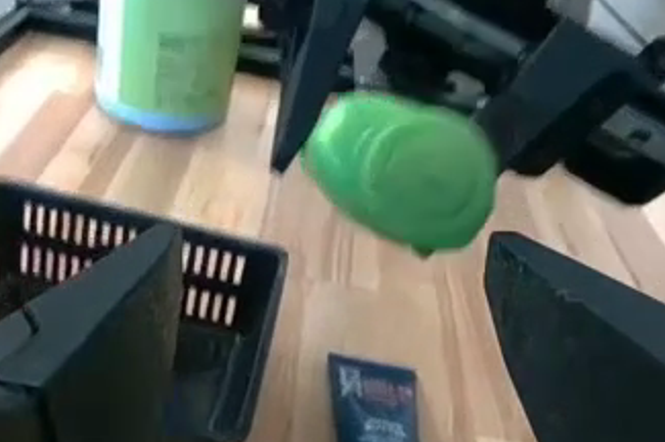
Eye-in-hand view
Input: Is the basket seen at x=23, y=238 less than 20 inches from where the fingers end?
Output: yes
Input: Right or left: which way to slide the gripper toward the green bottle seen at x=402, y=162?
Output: right
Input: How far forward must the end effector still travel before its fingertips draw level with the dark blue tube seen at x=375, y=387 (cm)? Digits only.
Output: 16.5
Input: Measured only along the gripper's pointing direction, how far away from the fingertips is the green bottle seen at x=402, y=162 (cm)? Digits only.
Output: 0.8
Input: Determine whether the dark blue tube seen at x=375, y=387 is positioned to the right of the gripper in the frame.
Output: yes
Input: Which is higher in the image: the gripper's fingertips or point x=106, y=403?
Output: the gripper's fingertips
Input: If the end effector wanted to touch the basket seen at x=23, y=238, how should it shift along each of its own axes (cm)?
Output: left 14.0; down 10.0; forward 20.6
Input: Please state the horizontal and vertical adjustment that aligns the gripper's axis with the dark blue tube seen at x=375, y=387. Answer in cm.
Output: right 3.7; down 15.8
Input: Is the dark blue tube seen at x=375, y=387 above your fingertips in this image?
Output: no
